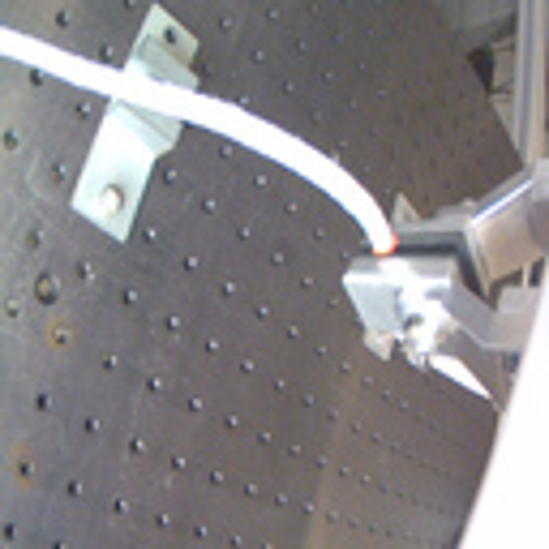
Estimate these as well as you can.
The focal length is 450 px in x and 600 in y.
Query: What is the depth value of the spot at column 126, row 280?
Result: 209 mm
Query: For the spot at column 349, row 62 and the clip at column 135, row 135, which is farther from the camera?
Result: the spot at column 349, row 62
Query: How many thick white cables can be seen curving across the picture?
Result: There is one thick white cable.
Query: What's the distance from my viewpoint to the spot at column 238, row 473?
Result: 249 mm
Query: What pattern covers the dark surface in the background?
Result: It is covered with a regular grid of small round holes.
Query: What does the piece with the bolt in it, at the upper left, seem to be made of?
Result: It seems to be made of metal.
Query: Checking: how far is the spot at column 298, row 199 from my camera right now?
Result: 272 mm
